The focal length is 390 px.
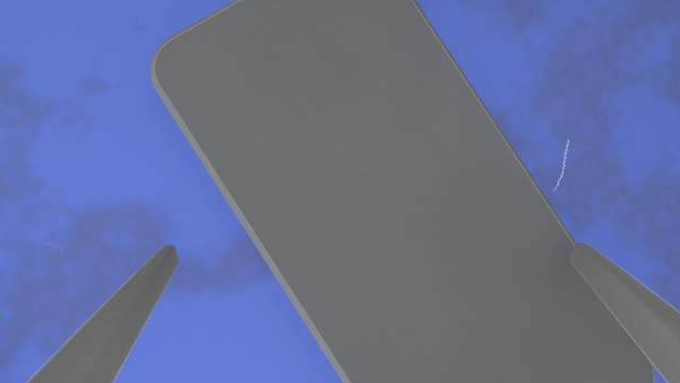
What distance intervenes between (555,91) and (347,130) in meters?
0.07

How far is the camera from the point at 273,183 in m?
0.10

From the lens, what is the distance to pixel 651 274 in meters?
0.12

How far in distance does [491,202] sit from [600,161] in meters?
0.04

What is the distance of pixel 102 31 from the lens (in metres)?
0.11

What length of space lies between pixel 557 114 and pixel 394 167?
5.6 centimetres

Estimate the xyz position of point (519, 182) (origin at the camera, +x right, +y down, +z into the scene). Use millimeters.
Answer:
(50, -3, 108)

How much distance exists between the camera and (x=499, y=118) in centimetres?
11.7

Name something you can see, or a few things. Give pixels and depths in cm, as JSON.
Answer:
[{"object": "phone", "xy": [388, 197], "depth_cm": 10.5}]

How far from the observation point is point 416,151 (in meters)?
0.11

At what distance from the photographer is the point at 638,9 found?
123 mm

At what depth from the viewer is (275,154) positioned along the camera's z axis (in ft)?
0.34

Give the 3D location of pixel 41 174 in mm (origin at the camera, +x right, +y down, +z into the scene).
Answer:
(-82, -5, 108)

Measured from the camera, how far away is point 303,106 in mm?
105

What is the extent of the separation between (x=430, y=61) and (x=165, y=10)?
78 mm
